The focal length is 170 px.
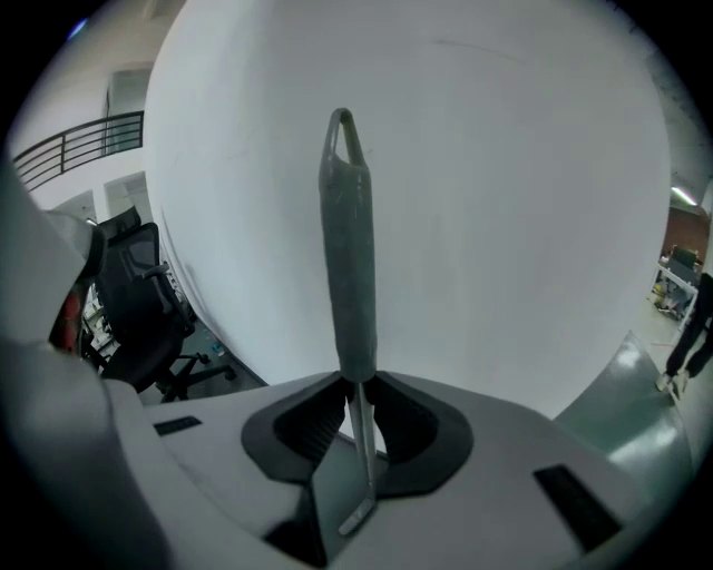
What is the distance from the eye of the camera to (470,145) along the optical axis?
8.2 centimetres
